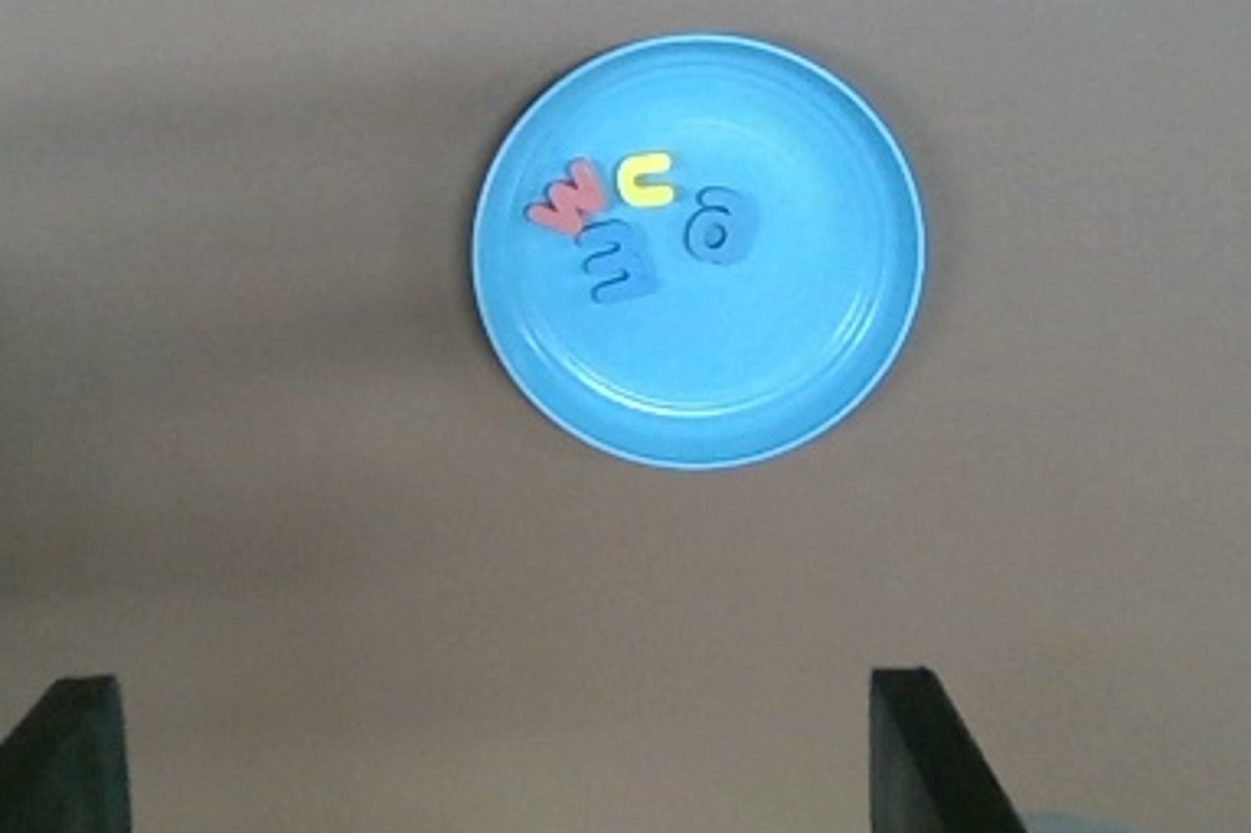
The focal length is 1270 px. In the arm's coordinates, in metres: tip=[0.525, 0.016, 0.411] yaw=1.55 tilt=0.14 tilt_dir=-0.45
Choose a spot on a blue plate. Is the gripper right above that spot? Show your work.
Blue plate: at (775, 341)
Spot straight below the gripper: (604, 143)
Error right in the image ≈ 0.078 m
Error up in the image ≈ -0.091 m
Image right, in the arm's axes = (cos(yaw), sin(yaw)) = (cos(1.55), sin(1.55)) = (0.021, 1.000)
Image up, in the arm's axes = (-sin(yaw), cos(yaw)) = (-1.000, 0.021)
Move = error right × image right + error up × image up = 0.078 × (0.021, 1.000) + (-0.091) × (-1.000, 0.021) = (0.093, 0.076) m
Goal = tip + move = (0.525, 0.016) + (0.093, 0.076) = (0.618, 0.092) m
Length of the move = √(0.093² + 0.076²) = 0.120 m
Lined up (within 0.02 m)? 0.120 ≥ 0.02, so no
